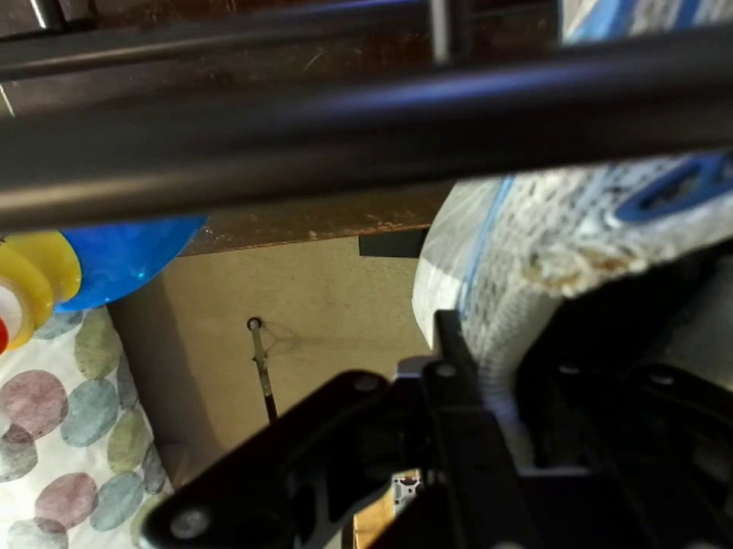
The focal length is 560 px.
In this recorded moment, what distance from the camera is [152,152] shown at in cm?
6.5

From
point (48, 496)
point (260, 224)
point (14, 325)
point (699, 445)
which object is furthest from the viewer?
point (48, 496)

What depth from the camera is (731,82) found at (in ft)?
0.198

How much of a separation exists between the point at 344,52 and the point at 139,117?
0.315 metres

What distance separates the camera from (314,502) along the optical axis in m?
0.099

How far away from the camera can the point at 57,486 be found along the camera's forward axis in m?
1.189

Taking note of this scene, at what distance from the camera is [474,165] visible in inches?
2.58

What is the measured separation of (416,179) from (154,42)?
0.629 ft

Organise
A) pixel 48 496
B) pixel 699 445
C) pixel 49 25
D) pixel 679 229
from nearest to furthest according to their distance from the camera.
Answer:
pixel 679 229
pixel 699 445
pixel 49 25
pixel 48 496

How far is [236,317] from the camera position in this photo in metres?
1.397

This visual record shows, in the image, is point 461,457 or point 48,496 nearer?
point 461,457

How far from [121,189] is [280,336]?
1.380 m

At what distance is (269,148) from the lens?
0.064 metres

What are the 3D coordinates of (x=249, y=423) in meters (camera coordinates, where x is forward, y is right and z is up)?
(1.565, -0.327, -0.417)

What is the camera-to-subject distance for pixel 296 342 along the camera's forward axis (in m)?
1.430

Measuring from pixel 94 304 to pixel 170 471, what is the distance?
1397mm

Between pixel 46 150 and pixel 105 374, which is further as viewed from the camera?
pixel 105 374

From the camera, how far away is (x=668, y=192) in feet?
0.290

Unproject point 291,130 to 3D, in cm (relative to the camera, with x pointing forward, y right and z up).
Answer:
(6.4, -0.9, 1.6)

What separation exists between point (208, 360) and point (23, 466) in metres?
0.460

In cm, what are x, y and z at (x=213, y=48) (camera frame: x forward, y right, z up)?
(22.0, -6.0, 8.8)

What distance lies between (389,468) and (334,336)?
1.306 meters

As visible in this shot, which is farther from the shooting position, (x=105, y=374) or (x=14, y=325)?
(x=105, y=374)
